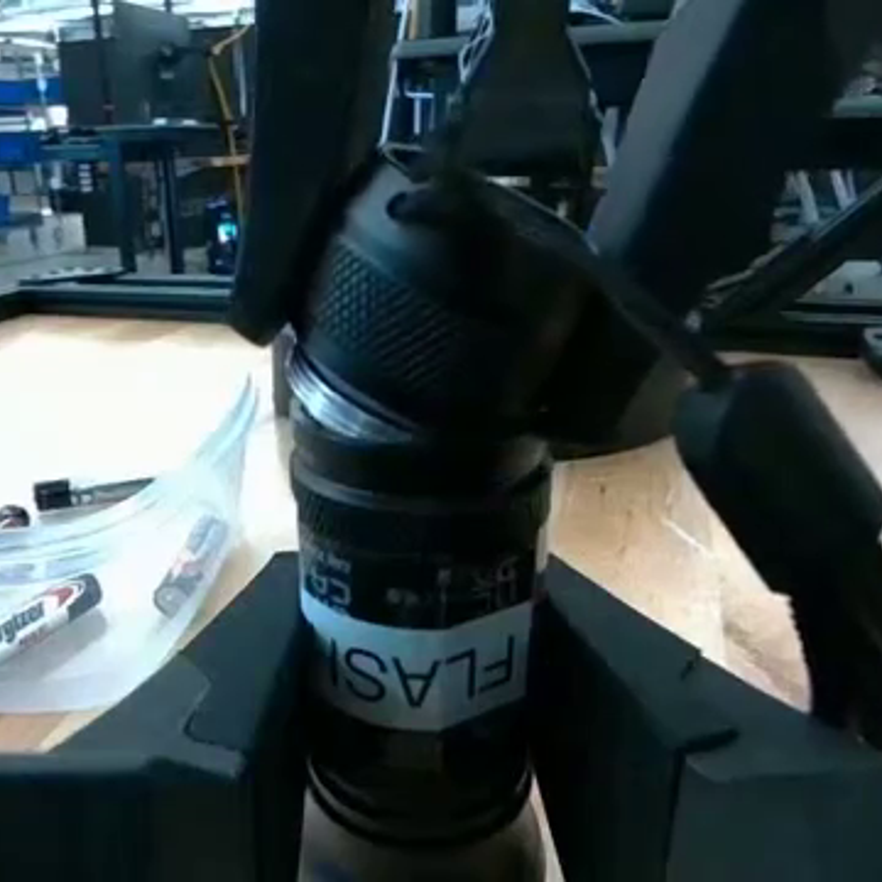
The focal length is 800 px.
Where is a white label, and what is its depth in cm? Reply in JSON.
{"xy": [412, 682], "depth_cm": 8.2}
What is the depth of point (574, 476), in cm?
28.1
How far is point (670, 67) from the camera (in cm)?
7.5
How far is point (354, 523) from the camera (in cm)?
7.9
